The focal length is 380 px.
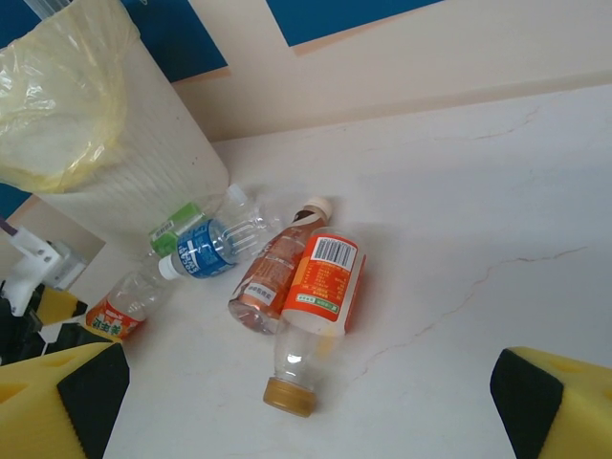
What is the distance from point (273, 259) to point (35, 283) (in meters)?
0.23

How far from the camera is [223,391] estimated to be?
0.36 m

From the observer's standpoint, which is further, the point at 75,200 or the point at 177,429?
the point at 75,200

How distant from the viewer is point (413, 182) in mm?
424

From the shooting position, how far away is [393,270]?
361 mm

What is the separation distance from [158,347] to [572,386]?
1.458 ft

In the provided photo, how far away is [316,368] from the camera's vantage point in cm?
33.1

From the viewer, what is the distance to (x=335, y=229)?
430mm

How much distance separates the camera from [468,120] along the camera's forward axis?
17.70 inches

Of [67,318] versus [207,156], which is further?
[207,156]

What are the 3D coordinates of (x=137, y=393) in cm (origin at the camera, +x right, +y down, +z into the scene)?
(-18.2, 17.9, 40.6)

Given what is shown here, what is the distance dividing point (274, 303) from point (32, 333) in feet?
0.77

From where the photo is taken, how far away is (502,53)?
1.357 ft

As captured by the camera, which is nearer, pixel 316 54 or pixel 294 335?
pixel 294 335

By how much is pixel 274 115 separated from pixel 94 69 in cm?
29.8

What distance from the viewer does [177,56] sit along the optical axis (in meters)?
0.63

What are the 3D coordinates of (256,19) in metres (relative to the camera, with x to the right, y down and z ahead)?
(-0.065, -0.287, 0.509)

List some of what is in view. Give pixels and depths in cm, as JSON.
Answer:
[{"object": "yellow bag", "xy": [57, 105], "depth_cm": 37.9}, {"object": "tan cap", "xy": [290, 397], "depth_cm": 28.2}, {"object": "bin", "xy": [143, 163], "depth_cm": 46.9}]
